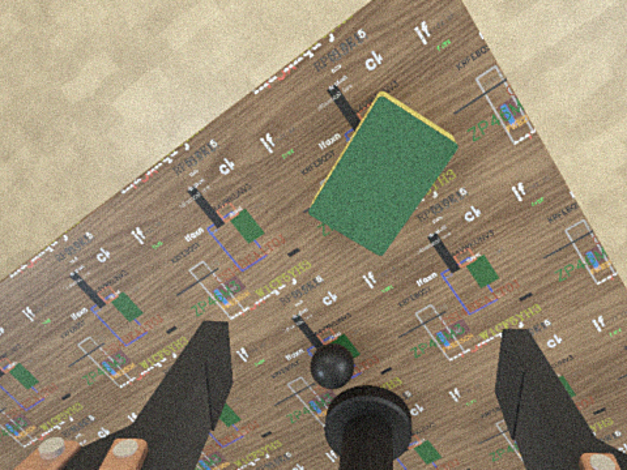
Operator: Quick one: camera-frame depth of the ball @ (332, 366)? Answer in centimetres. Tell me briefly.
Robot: Roughly 47.8 centimetres from the viewpoint.
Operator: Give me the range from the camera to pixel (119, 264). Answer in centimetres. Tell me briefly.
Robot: Somewhere near 51.4 centimetres.
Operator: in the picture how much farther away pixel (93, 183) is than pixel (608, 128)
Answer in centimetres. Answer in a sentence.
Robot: Pixel (93, 183) sits 22.0 centimetres further back.
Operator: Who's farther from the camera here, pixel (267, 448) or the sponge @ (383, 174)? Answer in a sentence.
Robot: I think pixel (267, 448).
